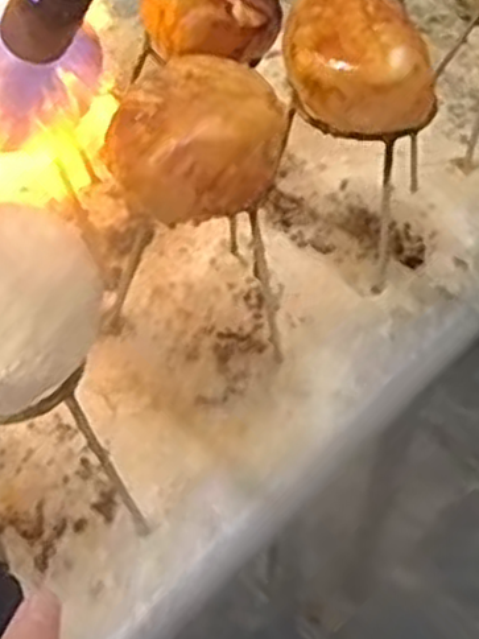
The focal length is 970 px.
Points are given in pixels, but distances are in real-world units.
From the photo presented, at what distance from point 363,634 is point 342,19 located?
3.219ft

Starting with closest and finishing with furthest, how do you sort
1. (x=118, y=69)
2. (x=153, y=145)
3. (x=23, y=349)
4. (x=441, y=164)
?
(x=23, y=349), (x=153, y=145), (x=441, y=164), (x=118, y=69)

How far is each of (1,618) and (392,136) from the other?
1.776 feet

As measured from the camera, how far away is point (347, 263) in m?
0.885

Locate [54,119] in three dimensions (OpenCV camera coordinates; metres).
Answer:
(-0.141, -0.153, 0.725)

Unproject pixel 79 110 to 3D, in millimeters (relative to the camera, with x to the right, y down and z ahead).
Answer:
(-126, -166, 753)

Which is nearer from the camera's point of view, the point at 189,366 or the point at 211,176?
the point at 211,176

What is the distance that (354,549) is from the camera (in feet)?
5.006

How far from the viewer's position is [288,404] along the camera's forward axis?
780 millimetres

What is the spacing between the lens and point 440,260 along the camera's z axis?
35.29 inches

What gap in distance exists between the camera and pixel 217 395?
2.587ft

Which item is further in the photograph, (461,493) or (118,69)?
(461,493)

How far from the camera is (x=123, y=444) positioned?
753mm

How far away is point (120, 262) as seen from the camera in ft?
2.919

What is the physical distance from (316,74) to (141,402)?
29.4cm

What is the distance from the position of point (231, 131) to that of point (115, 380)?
252 millimetres

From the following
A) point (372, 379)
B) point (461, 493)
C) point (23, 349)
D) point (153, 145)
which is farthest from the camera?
point (461, 493)

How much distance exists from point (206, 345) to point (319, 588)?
804 millimetres

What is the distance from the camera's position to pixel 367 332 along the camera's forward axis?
0.825 m

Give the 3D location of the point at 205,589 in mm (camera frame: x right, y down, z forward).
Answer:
(-25, 192, 707)

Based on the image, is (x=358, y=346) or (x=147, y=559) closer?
(x=147, y=559)

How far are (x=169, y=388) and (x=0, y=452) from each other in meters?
0.143

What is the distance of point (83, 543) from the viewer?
2.325 ft
